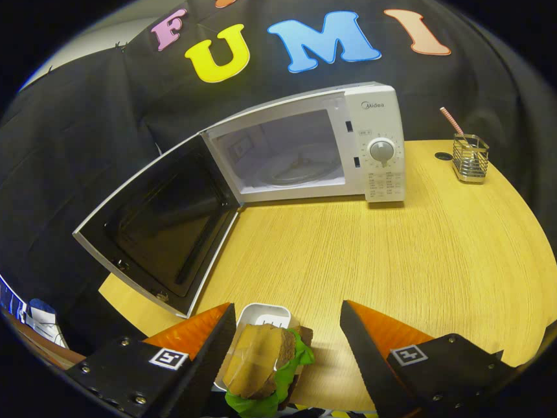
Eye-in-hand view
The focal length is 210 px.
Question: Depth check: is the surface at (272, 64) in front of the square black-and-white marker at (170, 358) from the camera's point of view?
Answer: No

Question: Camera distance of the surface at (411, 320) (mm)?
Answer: Roughly 178 millimeters

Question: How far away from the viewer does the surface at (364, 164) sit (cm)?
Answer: Roughly 32.0 centimeters

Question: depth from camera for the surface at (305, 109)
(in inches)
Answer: Roughly 12.4 inches

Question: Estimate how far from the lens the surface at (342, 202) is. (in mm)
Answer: Roughly 415 millimeters

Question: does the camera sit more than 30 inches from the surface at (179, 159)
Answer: No

